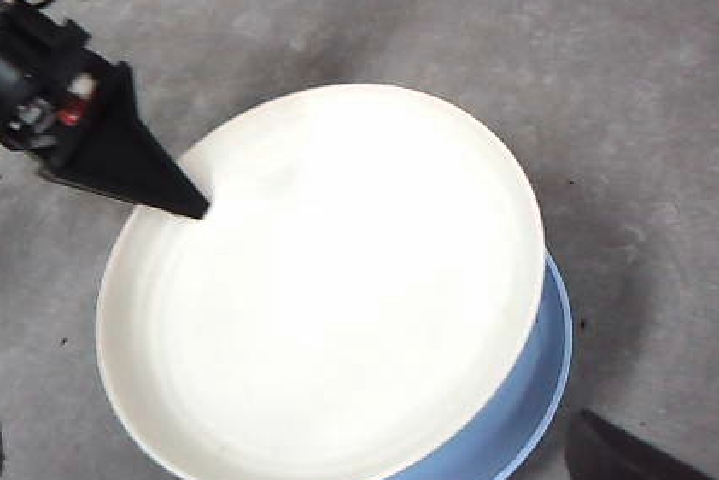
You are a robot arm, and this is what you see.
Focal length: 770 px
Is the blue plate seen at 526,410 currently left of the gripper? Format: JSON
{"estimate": false}
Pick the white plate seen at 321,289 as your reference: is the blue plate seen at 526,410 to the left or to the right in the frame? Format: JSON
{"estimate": "right"}
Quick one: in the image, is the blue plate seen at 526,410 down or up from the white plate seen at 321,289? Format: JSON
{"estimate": "down"}
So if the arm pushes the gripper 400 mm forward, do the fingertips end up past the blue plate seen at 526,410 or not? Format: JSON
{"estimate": true}
